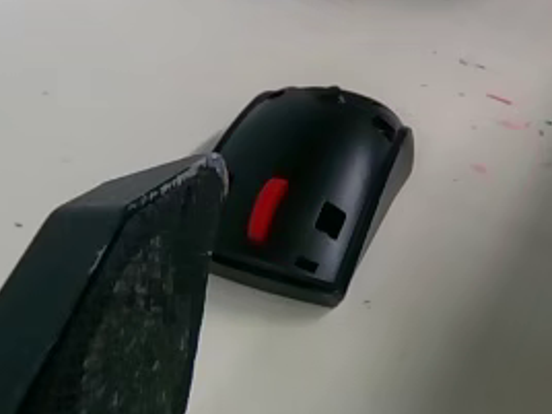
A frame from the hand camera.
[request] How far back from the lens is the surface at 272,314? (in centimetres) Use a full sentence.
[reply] The camera sees the surface at 272,314 at a depth of 24.8 cm.
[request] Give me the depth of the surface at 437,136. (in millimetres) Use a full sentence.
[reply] Looking through the camera, the surface at 437,136 is about 321 mm away.
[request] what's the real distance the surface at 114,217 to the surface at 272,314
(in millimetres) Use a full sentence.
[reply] As the crow flies, the surface at 114,217 to the surface at 272,314 is 173 mm.
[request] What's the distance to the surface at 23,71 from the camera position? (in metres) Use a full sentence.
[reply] From the lens, the surface at 23,71 is about 0.349 m away.
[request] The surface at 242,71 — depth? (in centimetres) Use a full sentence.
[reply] The camera sees the surface at 242,71 at a depth of 35.5 cm.
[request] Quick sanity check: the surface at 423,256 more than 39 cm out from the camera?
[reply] No.
